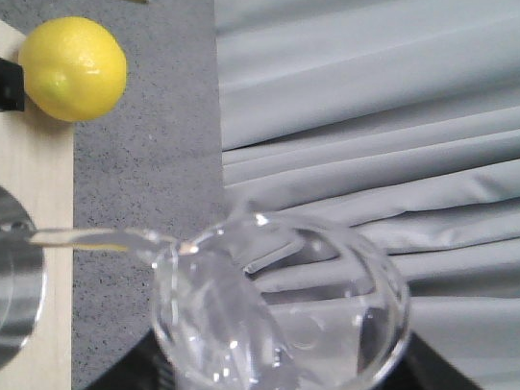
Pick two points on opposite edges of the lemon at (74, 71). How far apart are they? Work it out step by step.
Real span ≈ 6.3 cm
Endpoints: (63, 18), (85, 119)
Span in pixels = √((85 - 63)² + (119 - 18)²) = 103 px
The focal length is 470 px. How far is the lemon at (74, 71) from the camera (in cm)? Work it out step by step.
Depth = focal length · real span / span in pixels = 470 · 6.3 / 103 = 28.7 cm
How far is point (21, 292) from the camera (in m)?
0.121
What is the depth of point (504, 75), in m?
0.623
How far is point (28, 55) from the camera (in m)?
0.287
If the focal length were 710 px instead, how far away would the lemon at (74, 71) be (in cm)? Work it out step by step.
Depth = focal length · real span / span in pixels = 710 · 6.3 / 103 = 43.4 cm
